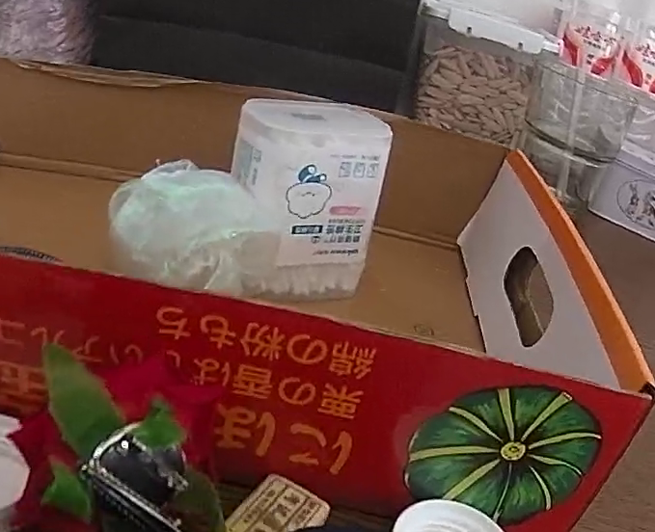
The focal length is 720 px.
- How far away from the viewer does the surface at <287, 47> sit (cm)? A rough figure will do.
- 57 centimetres
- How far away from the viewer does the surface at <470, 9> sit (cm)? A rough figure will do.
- 59 centimetres
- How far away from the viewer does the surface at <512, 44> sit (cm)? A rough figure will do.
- 54 centimetres
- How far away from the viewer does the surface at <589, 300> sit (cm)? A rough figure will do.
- 25 centimetres
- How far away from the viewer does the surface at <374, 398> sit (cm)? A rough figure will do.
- 19 centimetres
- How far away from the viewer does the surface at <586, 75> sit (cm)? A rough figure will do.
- 55 centimetres
